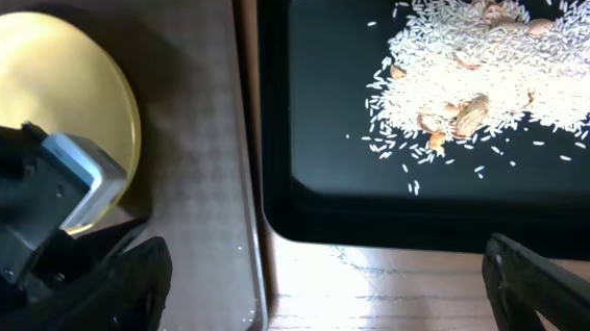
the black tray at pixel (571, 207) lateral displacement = 0.174 metres right
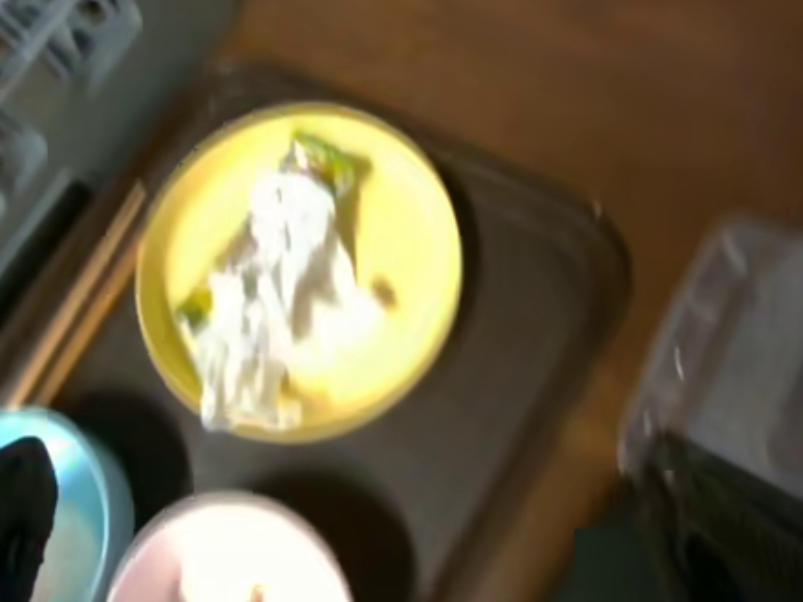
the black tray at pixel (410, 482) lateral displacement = 0.037 metres right
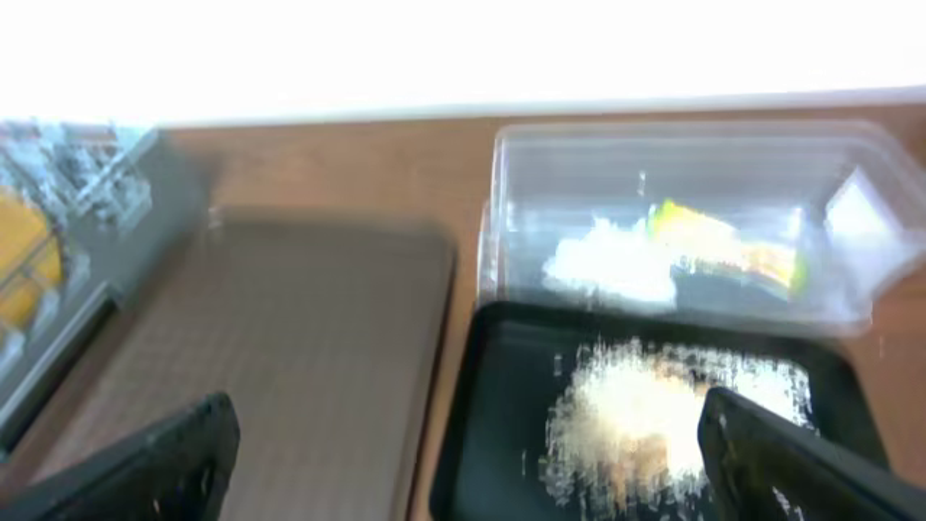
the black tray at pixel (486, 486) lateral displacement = 0.018 metres right
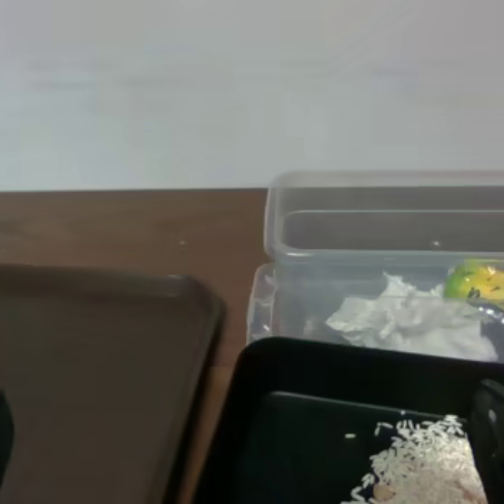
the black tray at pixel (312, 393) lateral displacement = 0.053 metres right
